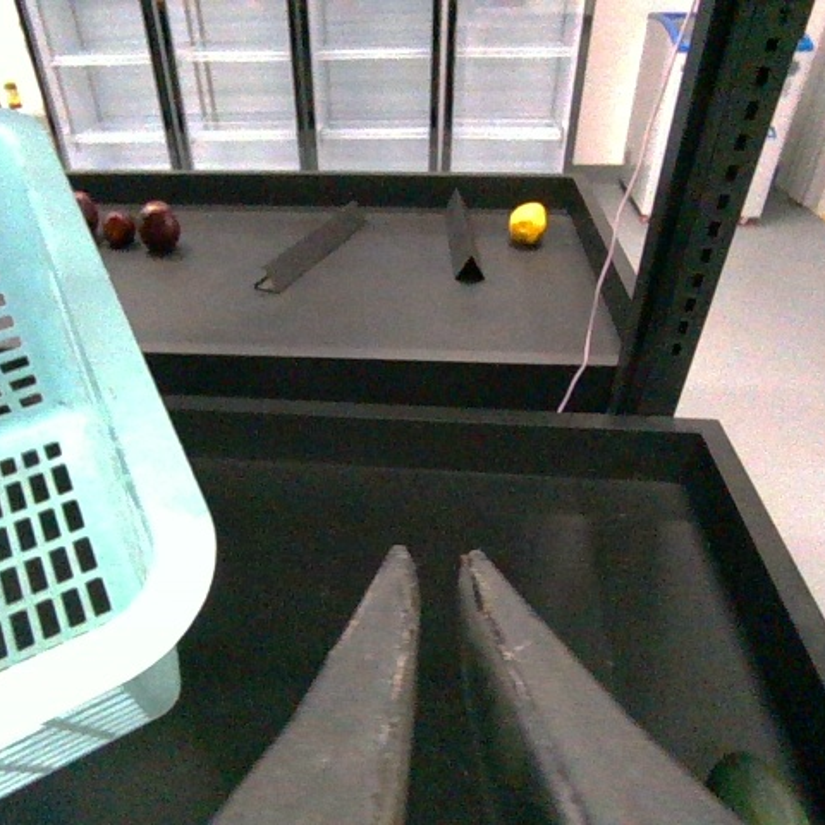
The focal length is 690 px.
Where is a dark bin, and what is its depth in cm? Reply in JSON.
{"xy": [722, 518], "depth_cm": 64.6}
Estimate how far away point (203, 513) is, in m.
0.194
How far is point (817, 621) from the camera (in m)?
0.516
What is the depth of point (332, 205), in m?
1.416
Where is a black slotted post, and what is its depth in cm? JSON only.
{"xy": [705, 191], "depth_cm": 59.5}
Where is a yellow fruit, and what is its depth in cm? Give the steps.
Pixel: (528, 222)
Opposite edges: (527, 201), (527, 248)
Size in pixels = 248 - 201 = 47 px
True size: about 8.7 cm
Distance = focal length * true size / size in pixels = 690 * 8.7 / 47 = 127.7 cm
